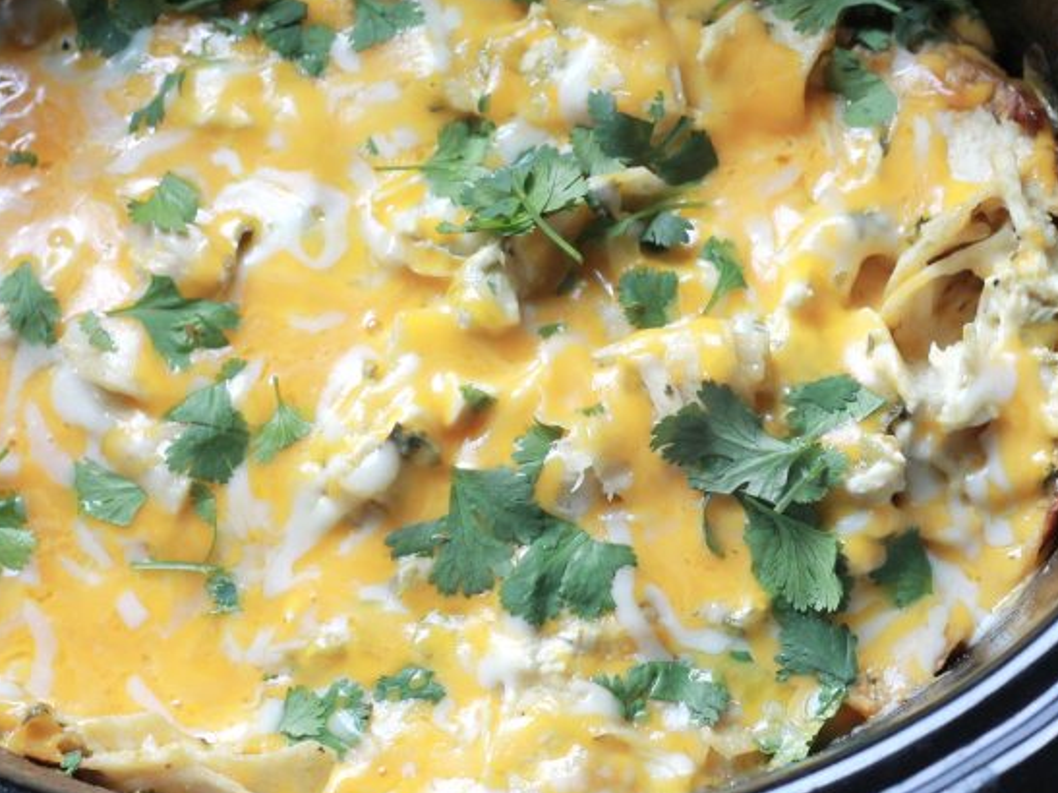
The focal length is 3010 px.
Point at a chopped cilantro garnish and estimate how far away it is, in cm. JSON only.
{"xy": [515, 542], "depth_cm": 59.2}
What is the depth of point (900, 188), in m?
0.614
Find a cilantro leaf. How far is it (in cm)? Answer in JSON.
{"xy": [743, 453], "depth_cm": 59.1}
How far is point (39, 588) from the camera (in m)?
0.596
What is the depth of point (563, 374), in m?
0.601
